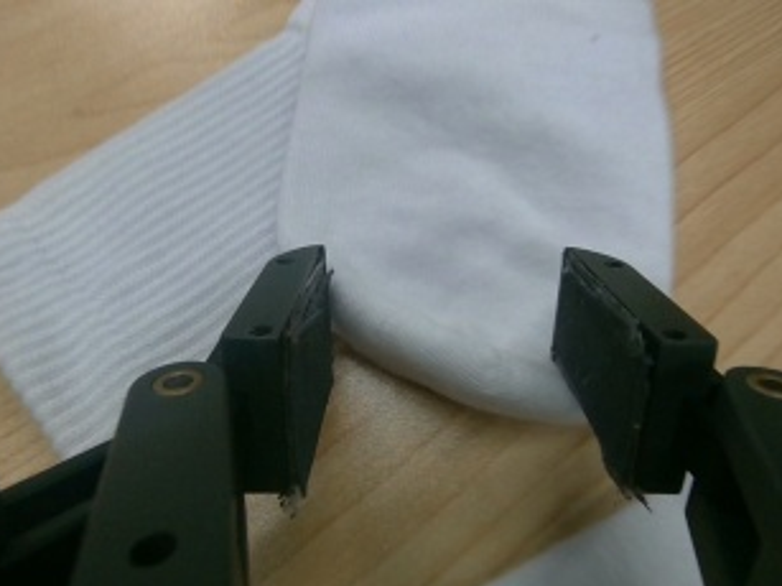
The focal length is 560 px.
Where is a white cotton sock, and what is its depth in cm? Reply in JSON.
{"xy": [480, 154], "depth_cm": 11.6}
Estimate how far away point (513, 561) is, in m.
0.103
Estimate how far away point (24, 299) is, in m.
0.117
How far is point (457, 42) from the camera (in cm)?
12.7
